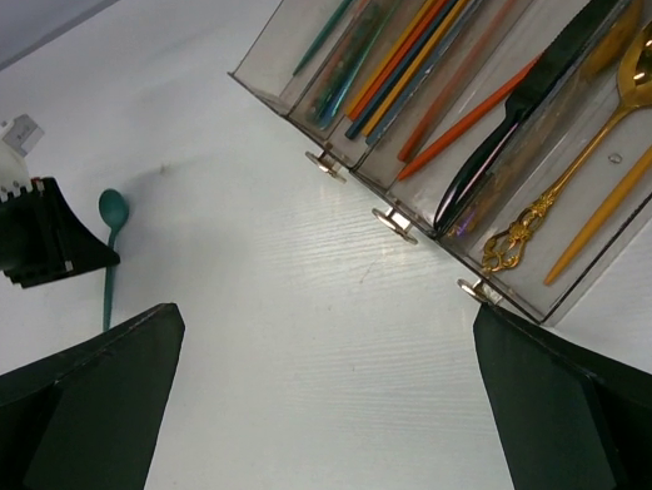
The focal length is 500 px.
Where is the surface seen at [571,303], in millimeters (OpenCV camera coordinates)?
(157, 38, 315)

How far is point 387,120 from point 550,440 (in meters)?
0.331

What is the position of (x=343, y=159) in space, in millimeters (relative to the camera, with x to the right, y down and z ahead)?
(13, -65, 376)

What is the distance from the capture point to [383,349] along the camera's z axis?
37.5 cm

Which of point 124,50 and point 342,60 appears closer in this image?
point 342,60

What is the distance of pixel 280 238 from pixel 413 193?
0.127 m

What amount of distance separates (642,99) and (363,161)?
0.646ft

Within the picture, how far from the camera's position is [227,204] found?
18.89 inches

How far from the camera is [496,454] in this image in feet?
1.061

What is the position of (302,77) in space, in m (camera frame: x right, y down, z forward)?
(-0.022, -0.155, 0.456)

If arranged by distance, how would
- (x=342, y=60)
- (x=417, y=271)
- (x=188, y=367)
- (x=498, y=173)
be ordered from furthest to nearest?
(x=188, y=367)
(x=342, y=60)
(x=417, y=271)
(x=498, y=173)

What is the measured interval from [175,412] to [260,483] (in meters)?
0.114

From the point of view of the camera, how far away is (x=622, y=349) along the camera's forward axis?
29.8cm

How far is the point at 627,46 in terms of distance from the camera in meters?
0.315

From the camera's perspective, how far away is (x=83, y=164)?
0.614 metres

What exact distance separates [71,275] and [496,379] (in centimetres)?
45.0

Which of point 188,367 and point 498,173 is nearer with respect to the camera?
point 498,173

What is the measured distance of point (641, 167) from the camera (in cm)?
30.2

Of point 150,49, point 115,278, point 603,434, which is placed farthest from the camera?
point 150,49

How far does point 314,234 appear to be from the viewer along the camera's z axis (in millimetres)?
423

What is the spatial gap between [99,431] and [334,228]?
1.067 ft

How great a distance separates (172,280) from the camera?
0.501 metres

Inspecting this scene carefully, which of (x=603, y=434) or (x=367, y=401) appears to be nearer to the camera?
(x=603, y=434)
